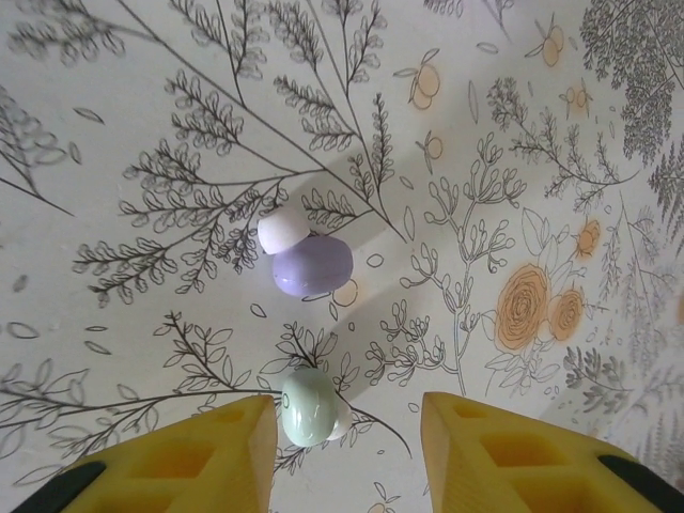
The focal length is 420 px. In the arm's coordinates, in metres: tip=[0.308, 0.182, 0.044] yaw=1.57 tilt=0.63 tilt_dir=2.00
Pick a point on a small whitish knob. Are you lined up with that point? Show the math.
Small whitish knob: pixel (282, 229)
Going straight down, the gripper lands at: (295, 370)
Gap right in the image: about -0.005 m
Gap up in the image: about 0.041 m
Image right, in the arm's axes = (cos(yaw), sin(yaw)) = (cos(1.57), sin(1.57)) = (0.001, 1.000)
Image up, in the arm's axes = (-sin(yaw), cos(yaw)) = (-1.000, 0.001)
Move = gap right * image right + gap up * image up = -0.005 * (0.001, 1.000) + 0.041 * (-1.000, 0.001) = (-0.041, -0.005) m
Target = tip + move = (0.308, 0.182) + (-0.041, -0.005) = (0.267, 0.177) m
Distance to move = sqrt((-0.041)^2 + (-0.005)^2) = 0.041 m
Lined up (within 0.02 m)? 0.041 >= 0.02, so no
